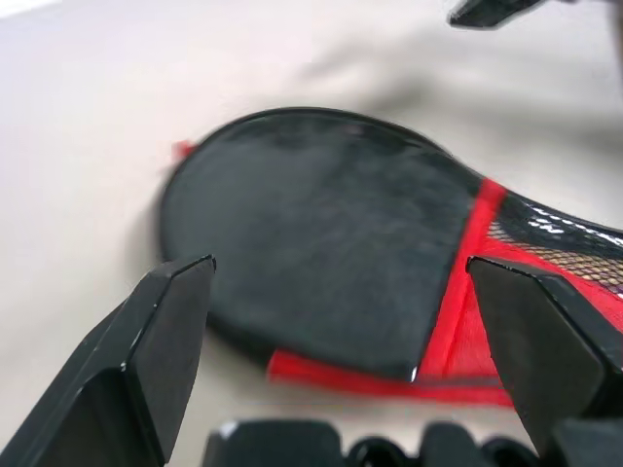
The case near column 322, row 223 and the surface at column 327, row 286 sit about 3.9 centimetres from each other.
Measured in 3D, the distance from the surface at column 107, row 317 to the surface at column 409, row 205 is 16.6 centimetres.
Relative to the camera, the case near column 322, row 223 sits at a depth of 19.4 centimetres.
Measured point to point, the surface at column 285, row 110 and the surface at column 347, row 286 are 14.3 centimetres apart.
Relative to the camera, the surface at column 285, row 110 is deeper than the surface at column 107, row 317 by 18.9 centimetres.
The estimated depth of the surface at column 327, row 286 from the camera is 16.8 centimetres.
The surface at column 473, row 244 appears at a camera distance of 18.5 centimetres.
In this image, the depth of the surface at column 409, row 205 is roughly 20.5 centimetres.
